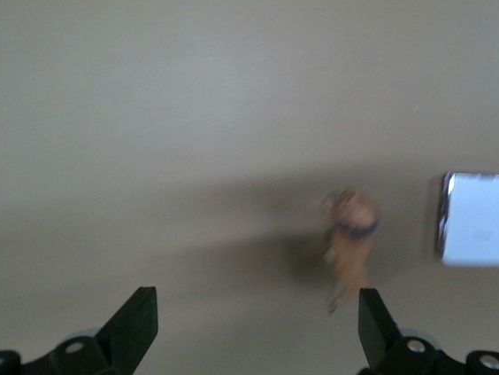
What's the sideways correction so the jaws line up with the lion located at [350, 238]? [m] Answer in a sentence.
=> Compared with the fingertips, the lion located at [350, 238] sits off to the side by 0.067 m right.
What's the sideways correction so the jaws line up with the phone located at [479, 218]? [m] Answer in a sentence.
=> Compared with the fingertips, the phone located at [479, 218] sits off to the side by 0.199 m right.
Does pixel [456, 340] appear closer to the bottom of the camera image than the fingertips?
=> Yes.
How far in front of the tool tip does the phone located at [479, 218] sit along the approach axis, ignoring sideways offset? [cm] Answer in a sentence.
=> The phone located at [479, 218] lies ahead of the gripper tips, along the gripper axis, by 16.1 cm.
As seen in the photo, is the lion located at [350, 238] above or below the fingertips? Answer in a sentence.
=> In the photo, the lion located at [350, 238] is above the fingertips.
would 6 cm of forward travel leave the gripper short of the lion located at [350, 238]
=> yes
